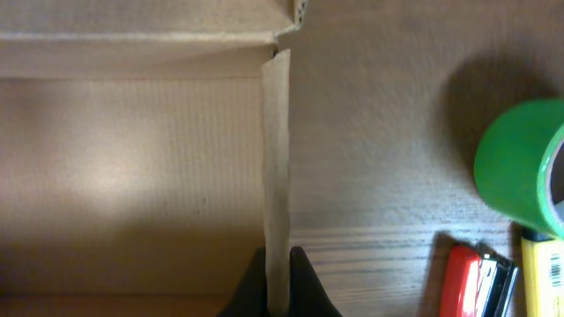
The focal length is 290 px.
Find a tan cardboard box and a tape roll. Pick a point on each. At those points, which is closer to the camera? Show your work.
Tan cardboard box: at (144, 82), depth ≈ 14.6 cm
Tape roll: at (520, 145), depth ≈ 16.8 cm
Depths: 14.6 < 16.8
Answer: tan cardboard box
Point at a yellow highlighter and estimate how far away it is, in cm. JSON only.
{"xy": [541, 246], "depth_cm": 19.9}
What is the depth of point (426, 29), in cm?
19.1
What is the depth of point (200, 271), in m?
0.17
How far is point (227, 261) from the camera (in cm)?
16.5
